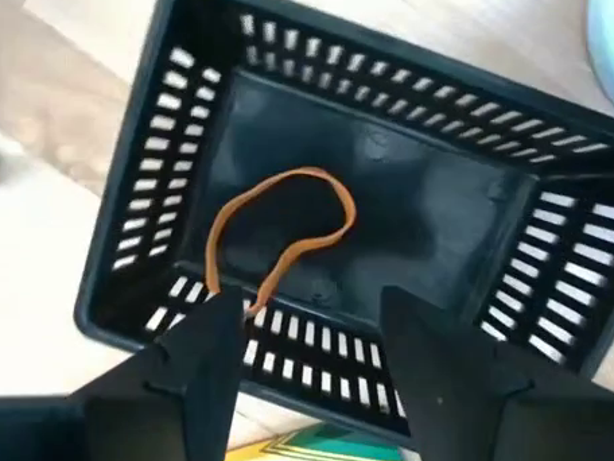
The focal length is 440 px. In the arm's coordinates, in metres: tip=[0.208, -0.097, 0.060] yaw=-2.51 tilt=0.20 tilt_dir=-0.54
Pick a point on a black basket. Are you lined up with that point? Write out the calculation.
Black basket: at (602, 247)
Where the gripper would land: (317, 246)
Error right in the picture ≈ 0.088 m
Error up in the picture ≈ 0.009 m
Picture right, in the arm's axes = (cos(yaw), sin(yaw)) = (cos(-2.51), sin(-2.51)) = (-0.807, -0.590)
Picture up, in the arm's axes = (-sin(yaw), cos(yaw)) = (0.590, -0.807)
Move = error right × picture right + error up × picture up = 0.088 × (-0.807, -0.590) + 0.009 × (0.590, -0.807) = (-0.066, -0.059) m
Target = tip + move = (0.208, -0.097) + (-0.066, -0.059) = (0.142, -0.156) m
Length of the move = √((-0.066)² + (-0.059)²) = 0.089 m
Lined up (within 0.02 m)? 0.089 ≥ 0.02, so no
